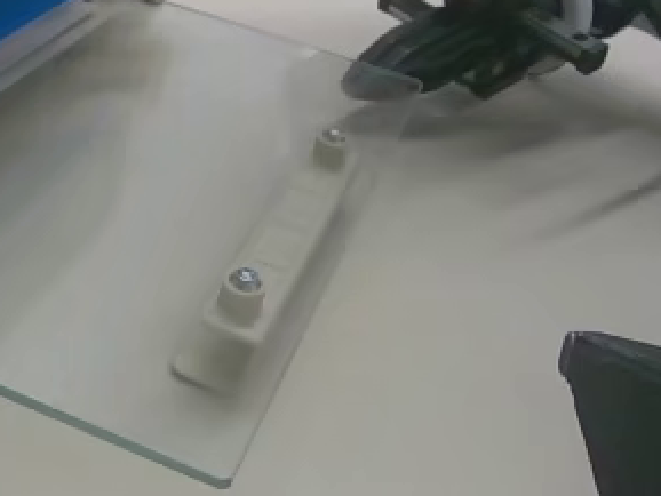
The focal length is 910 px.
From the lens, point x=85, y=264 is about 27.5 cm away.
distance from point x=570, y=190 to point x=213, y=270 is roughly 16.5 cm
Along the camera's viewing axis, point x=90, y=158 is 32.3 cm out.
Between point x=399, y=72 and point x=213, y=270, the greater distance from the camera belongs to point x=399, y=72.
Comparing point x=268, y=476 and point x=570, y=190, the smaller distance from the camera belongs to point x=268, y=476.
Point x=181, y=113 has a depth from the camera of 36.2 cm.
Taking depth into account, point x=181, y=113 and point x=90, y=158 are 5.2 cm apart.
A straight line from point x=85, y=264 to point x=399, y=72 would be 19.5 cm long.
